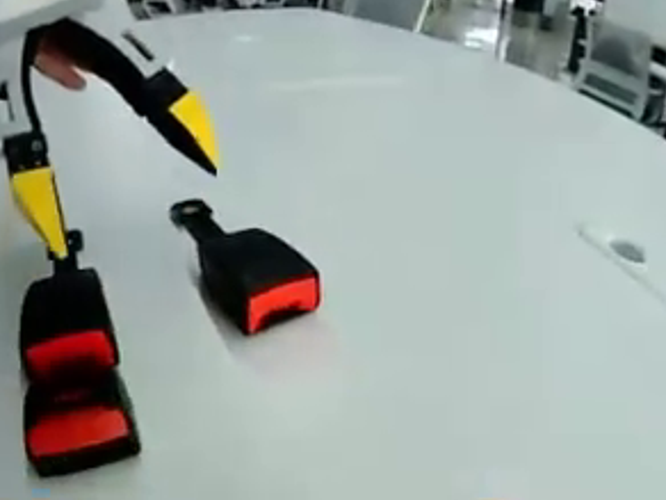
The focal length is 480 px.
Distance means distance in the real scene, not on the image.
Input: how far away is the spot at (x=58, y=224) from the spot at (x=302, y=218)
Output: 191 mm
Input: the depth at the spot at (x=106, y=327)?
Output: 216 mm
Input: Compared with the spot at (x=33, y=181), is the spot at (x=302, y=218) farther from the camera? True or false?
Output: True
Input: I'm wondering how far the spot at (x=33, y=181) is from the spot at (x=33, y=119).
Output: 34 mm
